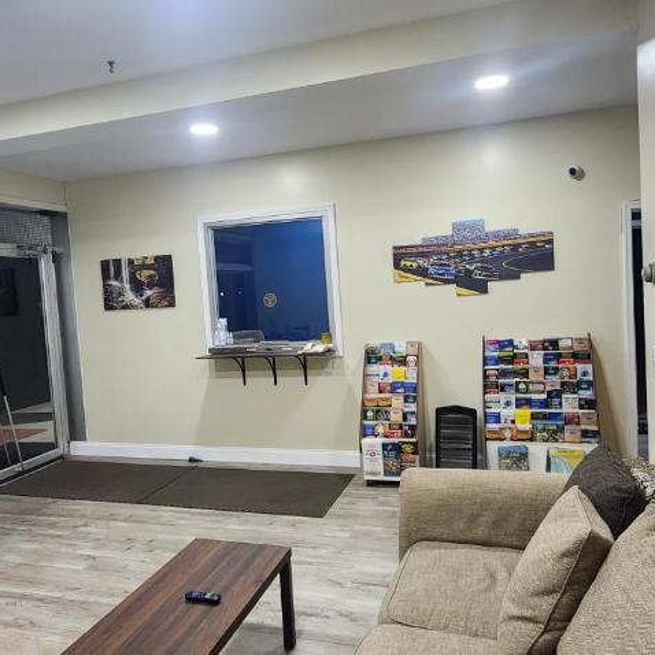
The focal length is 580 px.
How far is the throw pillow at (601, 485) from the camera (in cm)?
175.1
